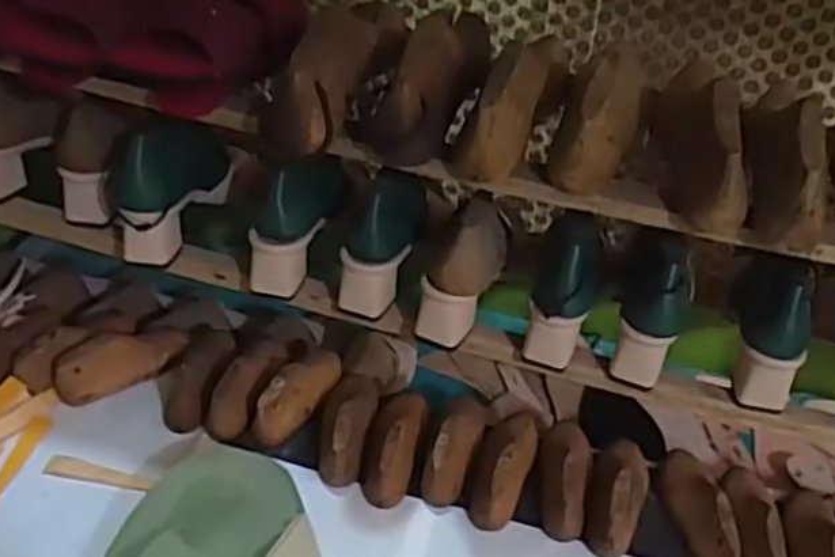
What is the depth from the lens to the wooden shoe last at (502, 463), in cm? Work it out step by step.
Edge pixels: (524, 410), (484, 530)
True size across the view: about 12.0 cm
Size in the image = sqrt((524 - 484)^2 + (530 - 410)^2) = 126 px
Focal length: about 840 px
Distance = focal length * true size / size in the image = 840 * 12.0 / 126 = 80.0 cm
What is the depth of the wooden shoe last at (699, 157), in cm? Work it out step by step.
Edge pixels: (695, 58), (709, 232)
True size across the view: about 14.5 cm
Size in the image = sqrt((709 - 695)^2 + (232 - 58)^2) = 175 px
Distance = focal length * true size / size in the image = 840 * 14.5 / 175 = 69.6 cm
